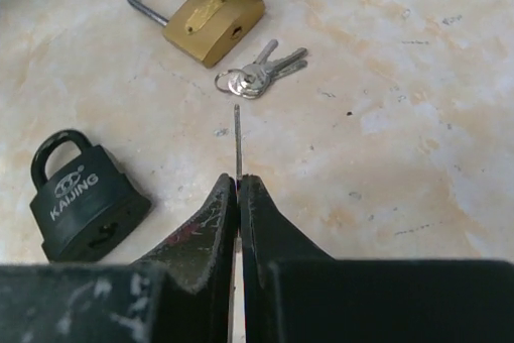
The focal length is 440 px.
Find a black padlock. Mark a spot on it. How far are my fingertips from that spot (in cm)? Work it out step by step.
Where the fingertips would meet: pixel (243, 184), depth ≈ 14.9 cm
Black padlock: pixel (85, 197), depth ≈ 22.6 cm
Forward = object depth − fingertip depth = 22.6 − 14.9 = 7.7 cm
Right of the fingertips ≈ -8.4 cm
Down from the fingertips ≈ 1.7 cm
Total distance = √(forward² + right² + down²) = √(7.7² + (-8.4)² + 1.7²) = 11.5 cm
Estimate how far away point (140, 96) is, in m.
0.286
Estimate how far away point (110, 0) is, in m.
0.345
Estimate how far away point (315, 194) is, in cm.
21.9
